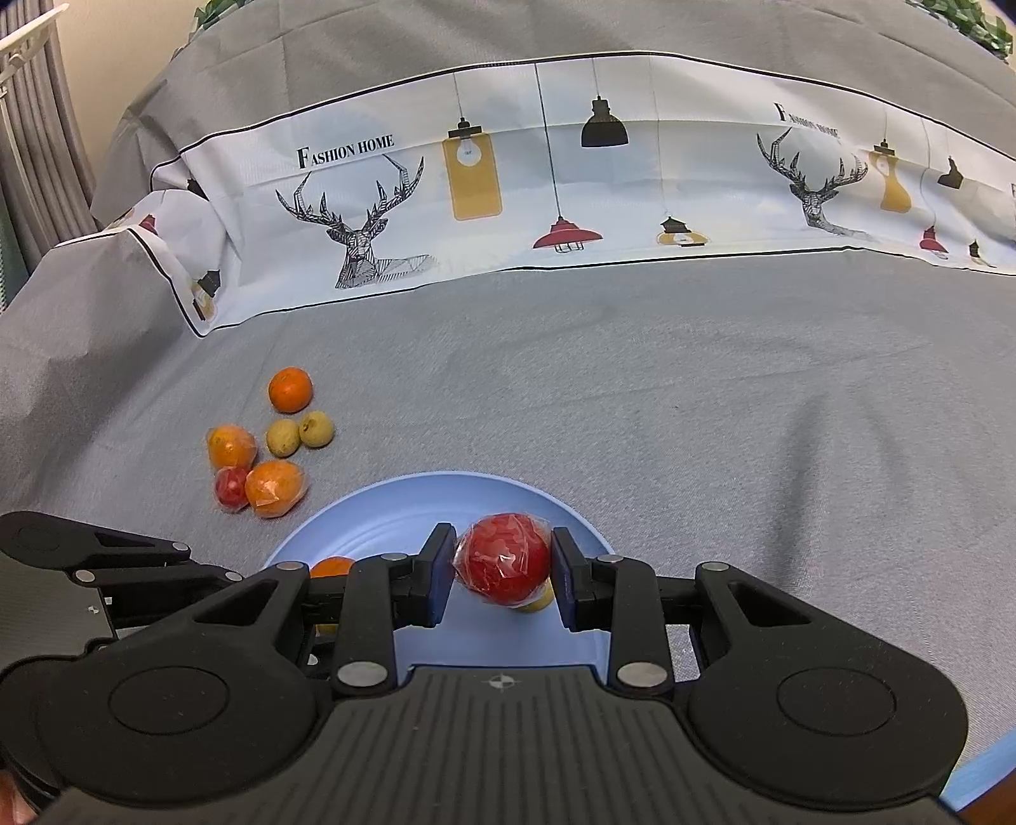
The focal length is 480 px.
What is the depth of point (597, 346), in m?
0.372
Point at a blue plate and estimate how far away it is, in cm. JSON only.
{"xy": [381, 508], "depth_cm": 26.4}
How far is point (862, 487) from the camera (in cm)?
23.8
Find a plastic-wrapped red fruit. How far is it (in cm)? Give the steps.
Pixel: (505, 558)
Opposite edges: (501, 606), (503, 512)
Apparent span = √((503 − 501)² + (606 − 512)²) = 94 px
Physical span ≈ 2.8 cm
Depth = focal length × physical span / apparent span = 480 × 2.8 / 94 = 14.3 cm
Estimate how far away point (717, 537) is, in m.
0.239
